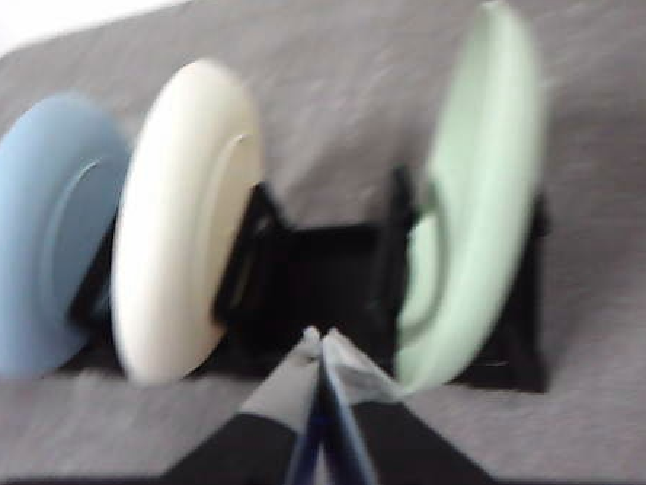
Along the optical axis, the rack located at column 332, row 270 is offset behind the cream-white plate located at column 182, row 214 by 14.5 centimetres.
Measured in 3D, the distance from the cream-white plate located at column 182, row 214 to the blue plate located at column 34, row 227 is 13.0 centimetres.
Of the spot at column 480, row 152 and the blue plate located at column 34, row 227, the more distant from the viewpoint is the blue plate located at column 34, row 227.
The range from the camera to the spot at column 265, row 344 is 43.8 centimetres.
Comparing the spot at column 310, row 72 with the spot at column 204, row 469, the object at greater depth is the spot at column 310, row 72.
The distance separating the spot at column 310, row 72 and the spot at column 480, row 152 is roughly 42.3 centimetres.
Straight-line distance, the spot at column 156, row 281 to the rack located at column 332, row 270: 17.4 centimetres.
